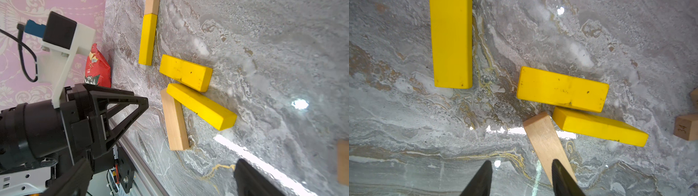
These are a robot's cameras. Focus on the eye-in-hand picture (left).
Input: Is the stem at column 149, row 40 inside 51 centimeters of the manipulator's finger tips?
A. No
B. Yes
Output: B
